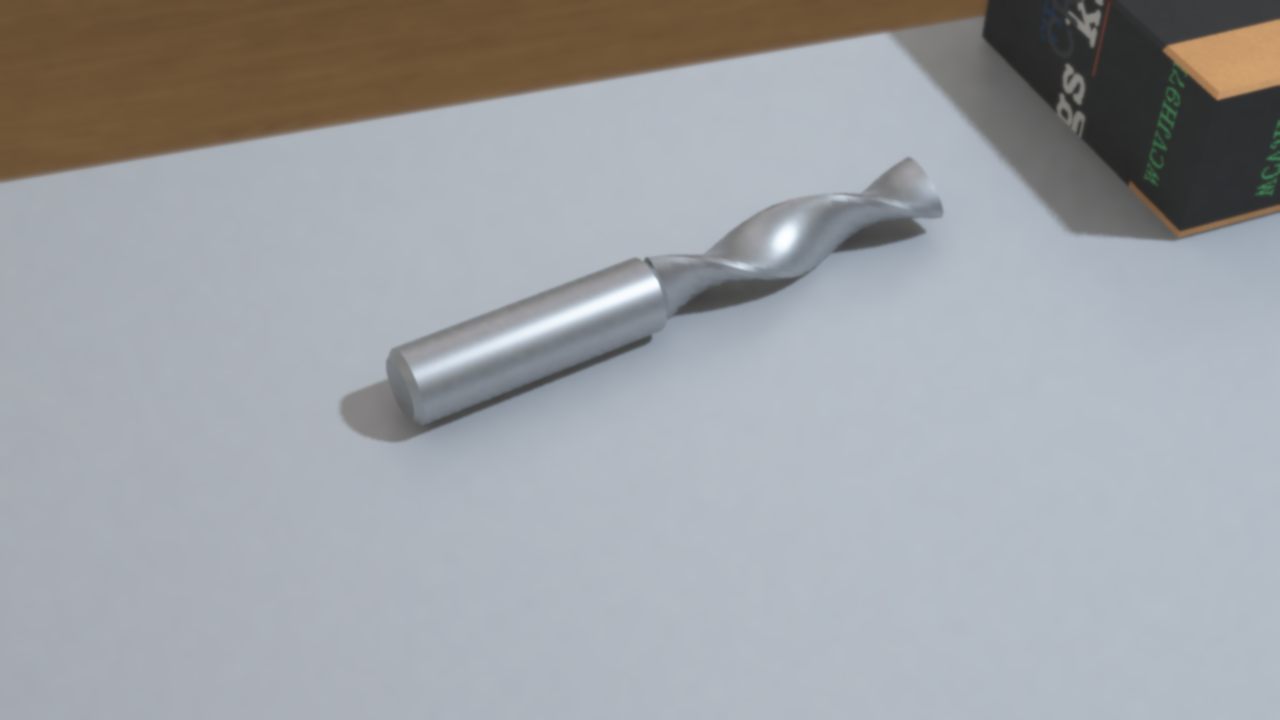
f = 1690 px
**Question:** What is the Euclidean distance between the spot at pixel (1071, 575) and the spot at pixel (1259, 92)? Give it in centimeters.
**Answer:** 9.2cm

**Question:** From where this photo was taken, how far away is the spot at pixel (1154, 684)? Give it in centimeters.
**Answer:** 22.6cm

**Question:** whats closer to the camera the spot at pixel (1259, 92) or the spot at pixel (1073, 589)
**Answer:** the spot at pixel (1073, 589)

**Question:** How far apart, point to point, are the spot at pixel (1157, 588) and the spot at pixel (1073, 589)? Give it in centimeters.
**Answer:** 1.2cm

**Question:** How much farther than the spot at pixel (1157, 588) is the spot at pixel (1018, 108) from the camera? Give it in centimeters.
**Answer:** 8.5cm

